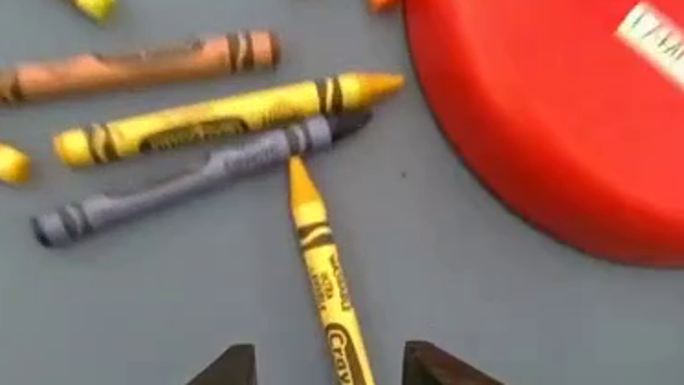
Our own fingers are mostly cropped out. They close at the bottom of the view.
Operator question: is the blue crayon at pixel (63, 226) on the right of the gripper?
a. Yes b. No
b
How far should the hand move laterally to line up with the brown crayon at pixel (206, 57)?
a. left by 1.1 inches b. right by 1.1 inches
a
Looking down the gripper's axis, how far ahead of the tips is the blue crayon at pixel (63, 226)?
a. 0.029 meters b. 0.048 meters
b
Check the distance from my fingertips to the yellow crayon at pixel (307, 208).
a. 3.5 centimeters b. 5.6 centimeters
b
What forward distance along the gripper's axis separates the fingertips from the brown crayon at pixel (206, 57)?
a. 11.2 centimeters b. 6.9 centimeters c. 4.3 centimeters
b
